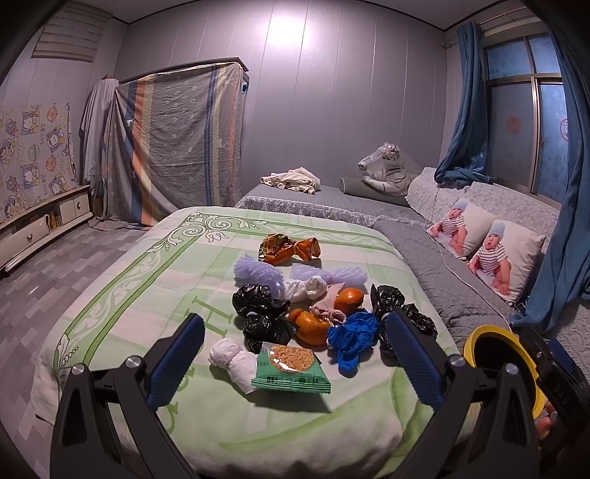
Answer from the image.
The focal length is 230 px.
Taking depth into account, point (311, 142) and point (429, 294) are 195.5 centimeters apart.
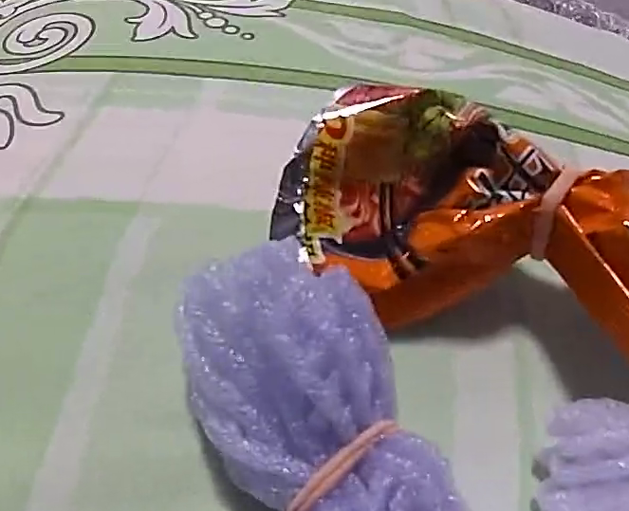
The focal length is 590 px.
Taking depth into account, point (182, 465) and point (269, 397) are 3.3 centimeters apart.
